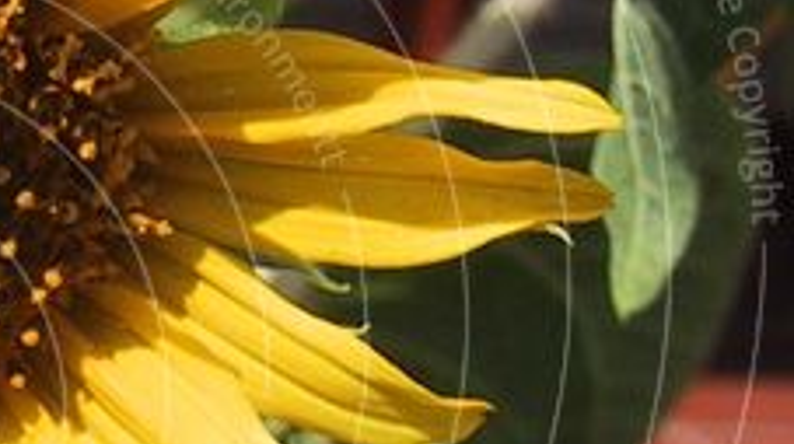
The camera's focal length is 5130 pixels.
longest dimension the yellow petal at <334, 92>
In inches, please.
1.8 inches
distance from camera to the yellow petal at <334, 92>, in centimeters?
49.2 centimeters
